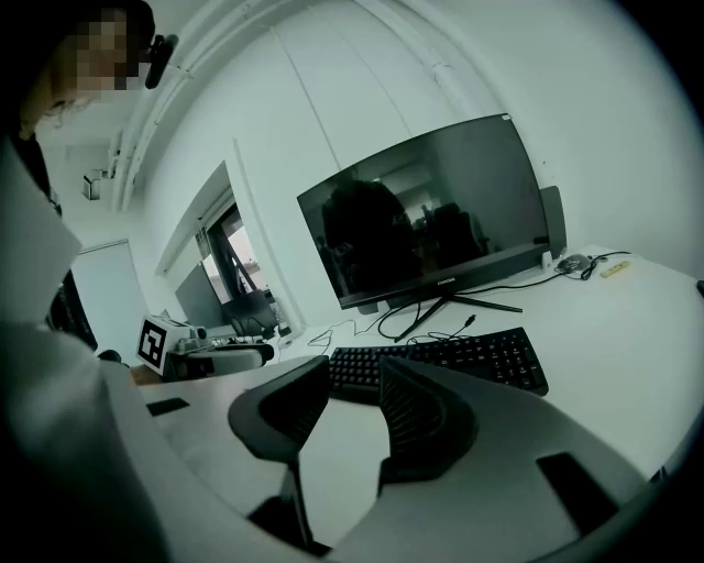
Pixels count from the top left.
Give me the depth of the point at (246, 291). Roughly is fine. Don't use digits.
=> one hundred forty-four centimetres
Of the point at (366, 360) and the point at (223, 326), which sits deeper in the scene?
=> the point at (223, 326)
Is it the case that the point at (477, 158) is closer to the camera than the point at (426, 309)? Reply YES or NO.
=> YES
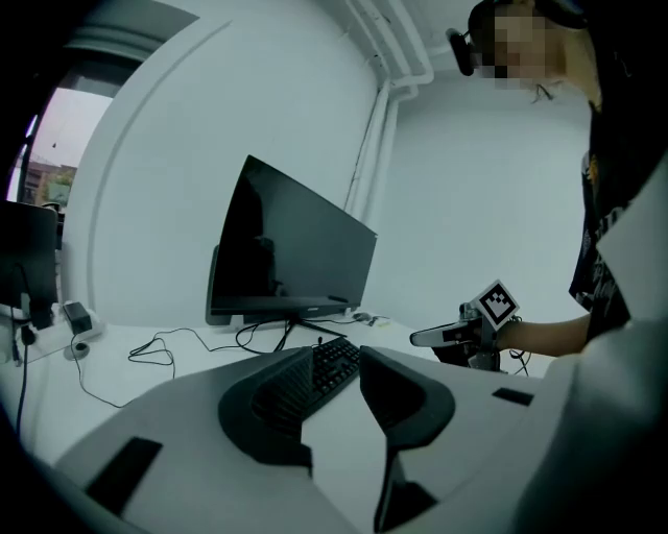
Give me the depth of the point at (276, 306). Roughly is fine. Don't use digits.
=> forty-one centimetres
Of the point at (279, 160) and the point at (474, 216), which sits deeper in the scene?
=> the point at (474, 216)
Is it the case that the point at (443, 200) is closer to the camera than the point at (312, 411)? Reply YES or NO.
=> NO
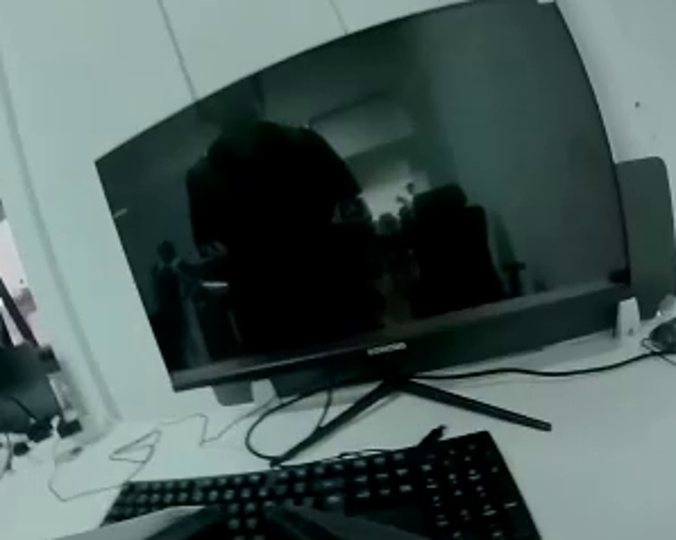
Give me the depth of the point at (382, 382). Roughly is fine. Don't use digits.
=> fifty-three centimetres
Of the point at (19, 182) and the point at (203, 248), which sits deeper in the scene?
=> the point at (19, 182)
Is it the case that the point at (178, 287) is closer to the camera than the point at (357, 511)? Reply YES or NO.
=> NO
